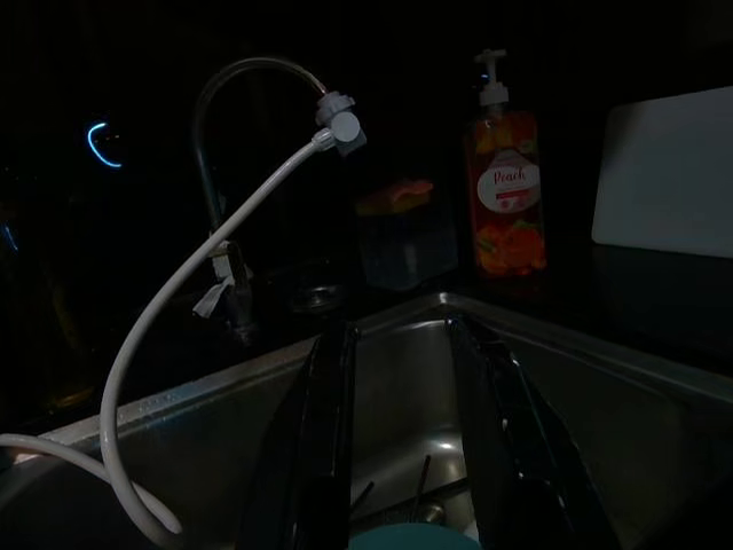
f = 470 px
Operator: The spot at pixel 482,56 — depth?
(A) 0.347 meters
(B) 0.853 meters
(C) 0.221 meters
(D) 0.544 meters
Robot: D
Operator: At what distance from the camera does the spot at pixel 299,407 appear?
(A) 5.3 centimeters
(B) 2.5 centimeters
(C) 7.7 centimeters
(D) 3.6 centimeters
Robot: C
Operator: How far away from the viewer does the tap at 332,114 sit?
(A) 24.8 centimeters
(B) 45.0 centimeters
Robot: B
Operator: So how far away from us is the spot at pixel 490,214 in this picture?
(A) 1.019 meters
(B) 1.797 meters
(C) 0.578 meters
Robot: C
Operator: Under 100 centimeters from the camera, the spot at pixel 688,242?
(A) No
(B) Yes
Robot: B
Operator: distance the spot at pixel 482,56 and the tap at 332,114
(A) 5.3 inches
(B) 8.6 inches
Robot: B
